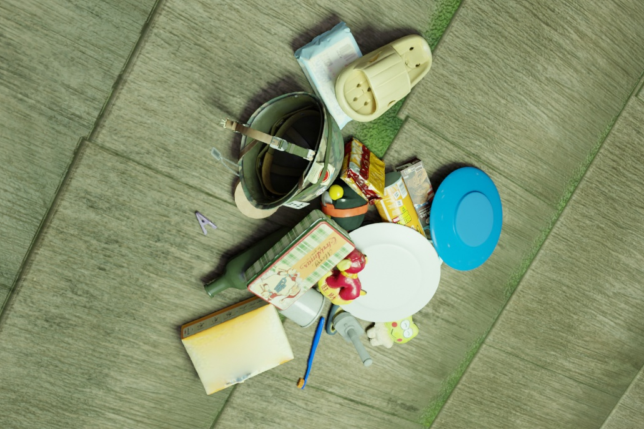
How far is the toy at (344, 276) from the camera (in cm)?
116.6
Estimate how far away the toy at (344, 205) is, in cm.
115.6
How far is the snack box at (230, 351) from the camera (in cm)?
119.4
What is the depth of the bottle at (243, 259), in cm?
115.5
